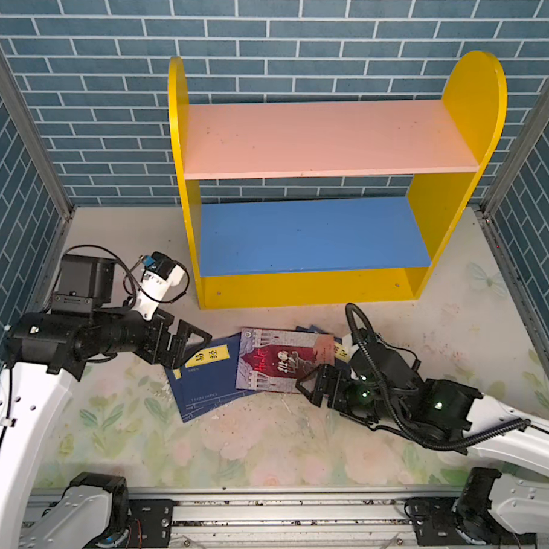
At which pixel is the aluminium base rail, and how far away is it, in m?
(212, 531), 0.745 m
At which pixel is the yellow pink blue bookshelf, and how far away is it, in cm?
(253, 252), 93.9 cm
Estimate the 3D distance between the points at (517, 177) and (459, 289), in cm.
35.8
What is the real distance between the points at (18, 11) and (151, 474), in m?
0.931
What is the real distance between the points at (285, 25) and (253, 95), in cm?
17.1
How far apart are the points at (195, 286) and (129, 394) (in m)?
0.257
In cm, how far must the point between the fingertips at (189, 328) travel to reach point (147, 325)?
10.4
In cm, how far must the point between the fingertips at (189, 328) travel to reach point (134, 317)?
12.0
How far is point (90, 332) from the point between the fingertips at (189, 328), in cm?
21.8
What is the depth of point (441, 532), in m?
0.742
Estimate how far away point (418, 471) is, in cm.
81.1
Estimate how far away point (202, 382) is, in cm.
90.7
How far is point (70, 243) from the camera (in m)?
1.187
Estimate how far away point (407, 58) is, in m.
0.955
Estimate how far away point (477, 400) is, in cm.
56.8
